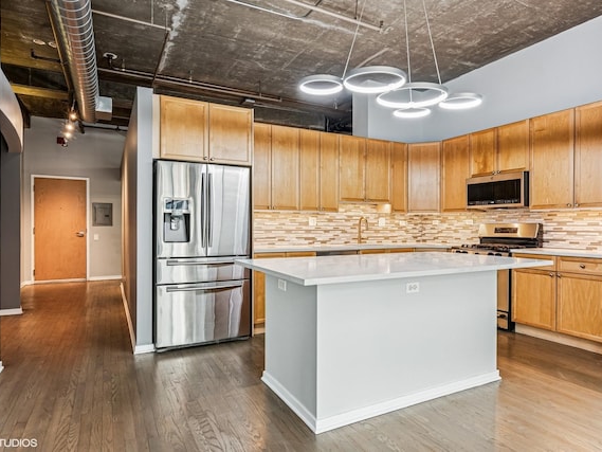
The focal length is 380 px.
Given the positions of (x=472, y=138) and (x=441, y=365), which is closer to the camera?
(x=441, y=365)

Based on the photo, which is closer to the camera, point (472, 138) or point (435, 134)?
point (472, 138)

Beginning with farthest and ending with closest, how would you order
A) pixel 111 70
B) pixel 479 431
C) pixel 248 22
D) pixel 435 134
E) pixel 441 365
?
pixel 435 134 > pixel 111 70 > pixel 248 22 > pixel 441 365 > pixel 479 431

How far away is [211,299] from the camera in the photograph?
399 cm

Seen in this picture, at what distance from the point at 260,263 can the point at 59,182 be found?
688 centimetres

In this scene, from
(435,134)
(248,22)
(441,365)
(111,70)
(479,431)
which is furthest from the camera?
(435,134)

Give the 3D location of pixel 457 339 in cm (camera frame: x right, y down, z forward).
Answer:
(118, 85, 294)

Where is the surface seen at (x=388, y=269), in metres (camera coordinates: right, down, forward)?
(0.57, 0.28, 2.50)

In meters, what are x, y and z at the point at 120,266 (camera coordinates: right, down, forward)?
(-3.99, 0.89, 8.34)

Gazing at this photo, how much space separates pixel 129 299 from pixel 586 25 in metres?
6.11

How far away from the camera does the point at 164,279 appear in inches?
149

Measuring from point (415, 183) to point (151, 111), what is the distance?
3852 mm

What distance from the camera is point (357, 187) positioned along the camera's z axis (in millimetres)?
5513

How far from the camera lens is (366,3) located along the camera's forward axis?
3.77 meters

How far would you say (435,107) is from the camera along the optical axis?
611 cm

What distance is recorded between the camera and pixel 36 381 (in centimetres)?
296

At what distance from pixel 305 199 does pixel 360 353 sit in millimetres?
2888

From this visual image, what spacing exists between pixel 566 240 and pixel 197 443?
4478 millimetres

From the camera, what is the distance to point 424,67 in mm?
5343

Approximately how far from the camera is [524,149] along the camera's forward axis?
15.2ft

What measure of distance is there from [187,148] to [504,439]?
350 cm

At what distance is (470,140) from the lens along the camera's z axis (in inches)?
208

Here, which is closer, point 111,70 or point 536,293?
point 536,293
